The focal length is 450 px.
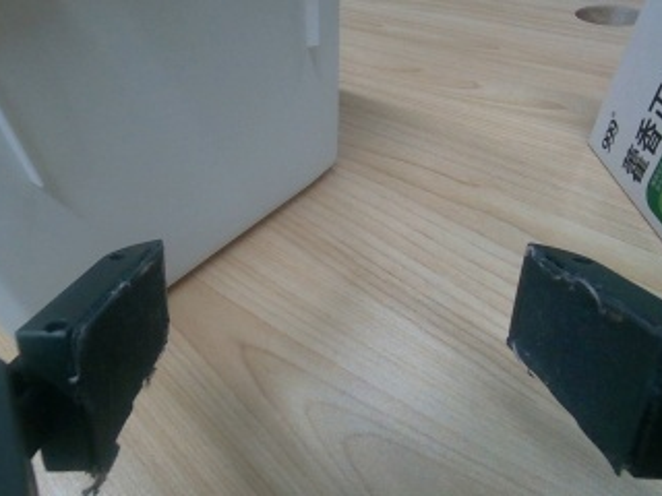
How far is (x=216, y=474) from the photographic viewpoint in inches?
4.75

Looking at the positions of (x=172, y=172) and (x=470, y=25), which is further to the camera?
(x=470, y=25)

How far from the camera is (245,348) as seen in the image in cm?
15.0

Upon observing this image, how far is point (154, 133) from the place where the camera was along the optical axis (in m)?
0.126

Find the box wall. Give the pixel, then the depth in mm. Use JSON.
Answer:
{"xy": [116, 112], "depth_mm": 114}

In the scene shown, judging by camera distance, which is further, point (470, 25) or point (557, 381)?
point (470, 25)

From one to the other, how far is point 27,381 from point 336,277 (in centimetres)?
12.1

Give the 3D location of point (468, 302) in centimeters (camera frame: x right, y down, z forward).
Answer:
(4.8, 1.9, 16.3)

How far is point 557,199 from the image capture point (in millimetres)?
203

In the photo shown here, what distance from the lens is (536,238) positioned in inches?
7.32

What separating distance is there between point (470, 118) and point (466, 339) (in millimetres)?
151

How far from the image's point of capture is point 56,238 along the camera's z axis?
0.378 feet

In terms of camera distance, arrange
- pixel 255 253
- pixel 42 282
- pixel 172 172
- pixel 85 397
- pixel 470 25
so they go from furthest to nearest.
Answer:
pixel 470 25
pixel 255 253
pixel 172 172
pixel 42 282
pixel 85 397

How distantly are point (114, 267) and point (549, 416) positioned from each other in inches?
4.85

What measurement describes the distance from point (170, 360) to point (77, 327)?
0.092 metres

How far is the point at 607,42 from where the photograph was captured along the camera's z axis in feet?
1.073

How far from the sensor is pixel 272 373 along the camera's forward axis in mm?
143

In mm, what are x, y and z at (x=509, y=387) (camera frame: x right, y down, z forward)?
(53, 42, 140)
